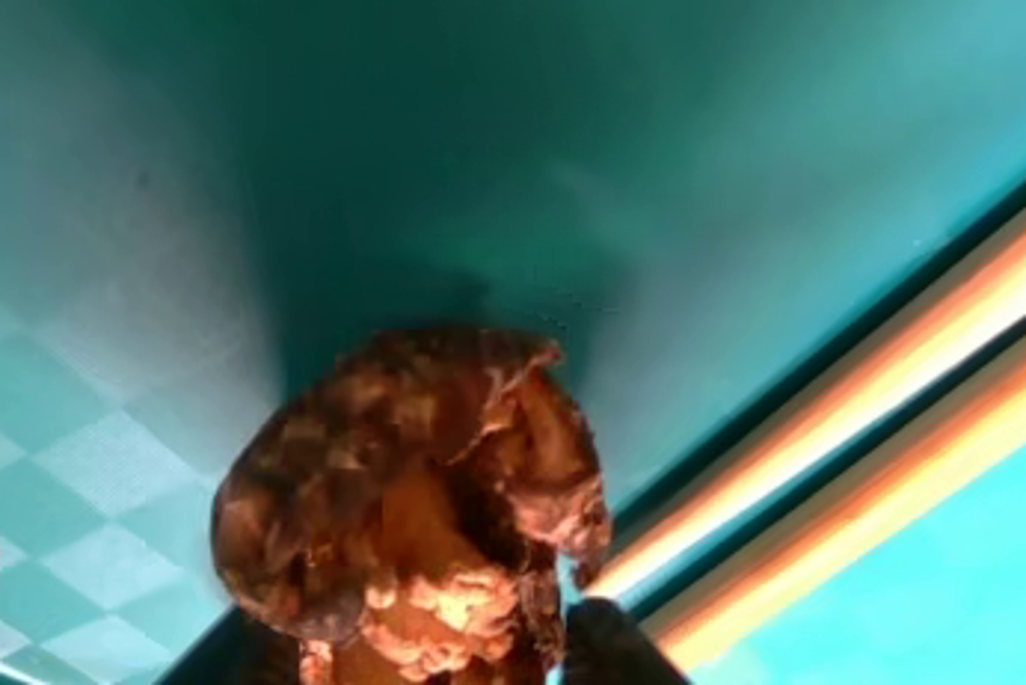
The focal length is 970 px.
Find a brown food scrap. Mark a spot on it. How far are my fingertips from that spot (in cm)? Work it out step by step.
Where the fingertips would meet: pixel (423, 637), depth: about 9.5 cm
Brown food scrap: pixel (407, 499), depth: about 7.9 cm
Ahead = object depth - fingertip depth = 7.9 - 9.5 = -1.6 cm
Right of the fingertips: about -0.1 cm
Down from the fingertips: about -1.7 cm
Distance = sqrt(ahead^2 + right^2 + down^2) = sqrt((-1.6)^2 + (-0.1)^2 + (-1.7)^2) = 2.3 cm
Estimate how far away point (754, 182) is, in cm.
8.0
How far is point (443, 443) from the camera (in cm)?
7.9
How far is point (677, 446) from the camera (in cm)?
10.0
